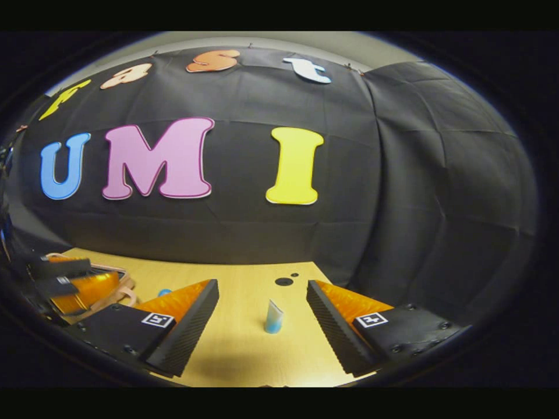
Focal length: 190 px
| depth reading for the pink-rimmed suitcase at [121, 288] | 30 cm |
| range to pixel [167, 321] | 6 cm |
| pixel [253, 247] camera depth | 59 cm |
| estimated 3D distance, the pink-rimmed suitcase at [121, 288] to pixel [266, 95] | 78 cm |
